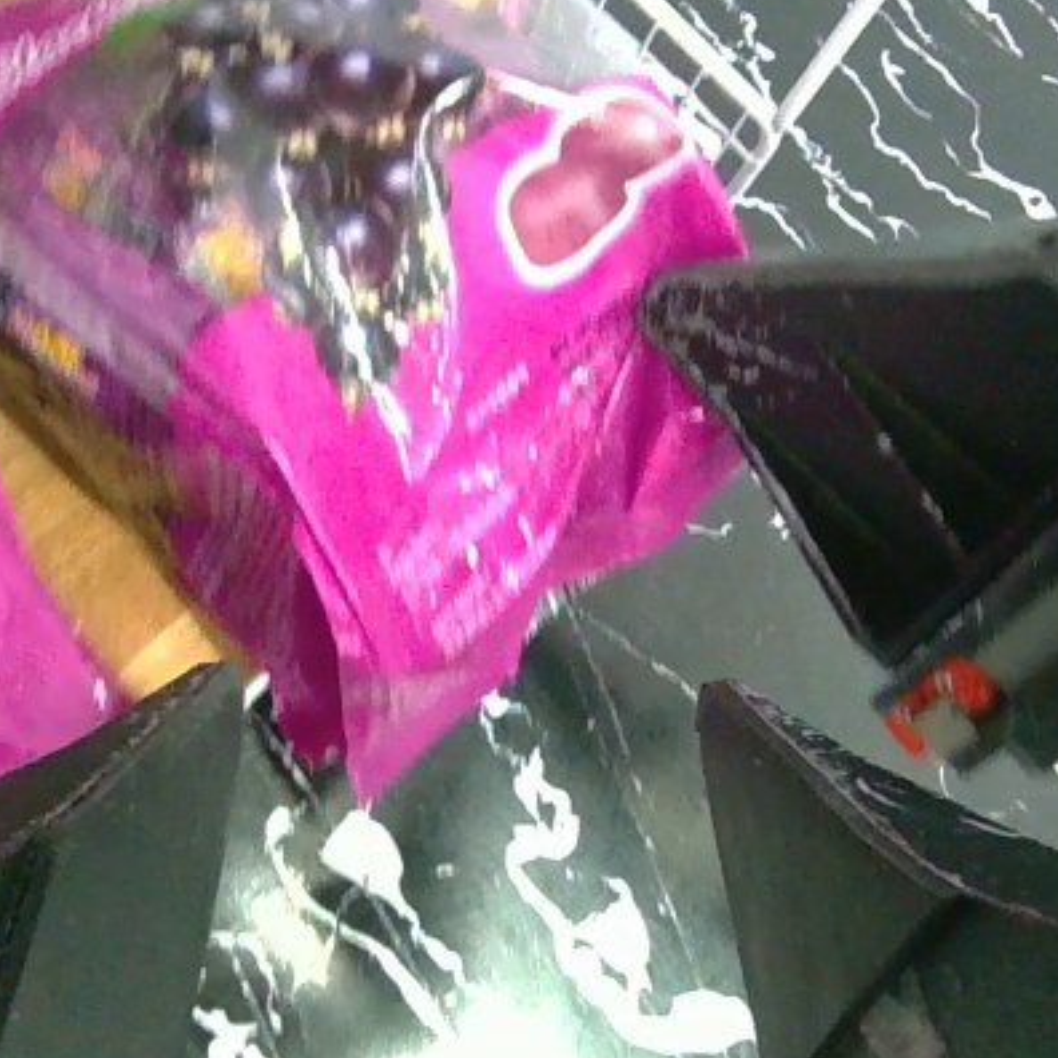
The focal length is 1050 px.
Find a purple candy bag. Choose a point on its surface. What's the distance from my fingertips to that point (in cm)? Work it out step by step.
Where the fingertips would meet: at (476, 701), depth: about 14.9 cm
Purple candy bag: at (311, 228), depth: about 15.7 cm
Forward = object depth - fingertip depth = 15.7 - 14.9 = 0.8 cm
Right of the fingertips: about -2.5 cm
Down from the fingertips: about -7.0 cm
Straight-line distance = sqrt(forward^2 + right^2 + down^2) = sqrt(0.8^2 + (-2.5)^2 + (-7.0)^2) = 7.5 cm
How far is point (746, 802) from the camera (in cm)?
12.9
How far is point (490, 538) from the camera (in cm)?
17.2
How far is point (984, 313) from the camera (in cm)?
13.8
